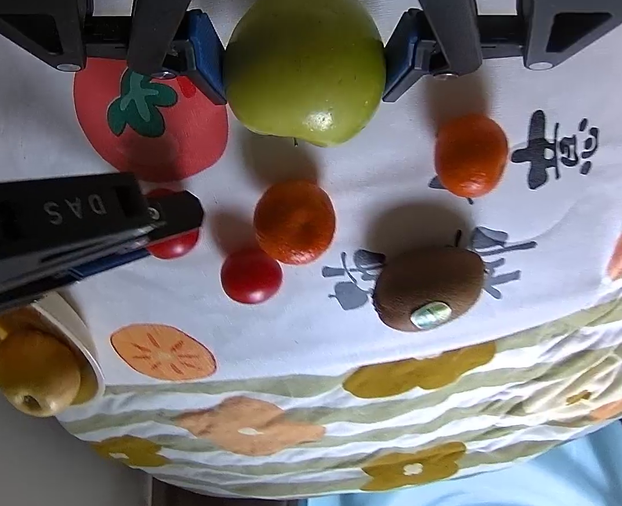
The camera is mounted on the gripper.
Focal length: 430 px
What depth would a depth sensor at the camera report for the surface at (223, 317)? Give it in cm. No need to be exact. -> about 29 cm
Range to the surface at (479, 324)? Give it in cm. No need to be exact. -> about 30 cm
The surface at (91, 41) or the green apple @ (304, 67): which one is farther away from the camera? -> the green apple @ (304, 67)
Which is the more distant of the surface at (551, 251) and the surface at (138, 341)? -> the surface at (138, 341)
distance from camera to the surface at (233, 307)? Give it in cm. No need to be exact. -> about 28 cm
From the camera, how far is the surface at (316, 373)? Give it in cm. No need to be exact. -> about 67 cm
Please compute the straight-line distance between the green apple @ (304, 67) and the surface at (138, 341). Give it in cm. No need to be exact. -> about 27 cm
